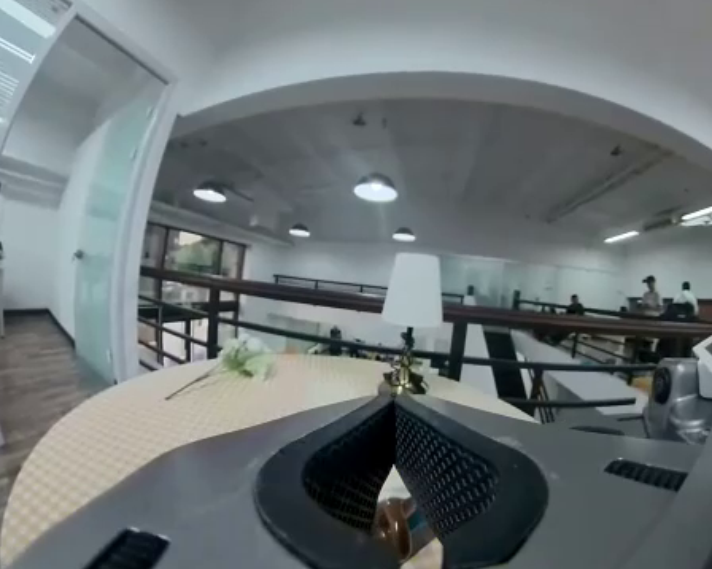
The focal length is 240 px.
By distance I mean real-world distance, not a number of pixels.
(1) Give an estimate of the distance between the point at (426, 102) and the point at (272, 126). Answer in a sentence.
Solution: Taking depth into account, the point at (426, 102) and the point at (272, 126) are 2.18 m apart.
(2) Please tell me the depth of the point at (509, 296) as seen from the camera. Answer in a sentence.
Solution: Relative to the camera, the point at (509, 296) sits at a depth of 5.22 m.
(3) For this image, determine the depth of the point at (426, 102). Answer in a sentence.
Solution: Seen from the camera, the point at (426, 102) lies at a depth of 2.37 m.
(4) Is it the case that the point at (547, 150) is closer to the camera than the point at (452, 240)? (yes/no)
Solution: yes
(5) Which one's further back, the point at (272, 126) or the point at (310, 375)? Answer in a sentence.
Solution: Checking the point at (272, 126) against the point at (310, 375), the farther from the camera turns out to be the point at (272, 126).
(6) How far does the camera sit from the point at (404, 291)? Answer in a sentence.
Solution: The camera's distance to the point at (404, 291) comes out to 0.55 m.
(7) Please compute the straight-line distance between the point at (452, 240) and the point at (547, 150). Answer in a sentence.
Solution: Measured in 3D, the distance from the point at (452, 240) to the point at (547, 150) is 3.22 m.
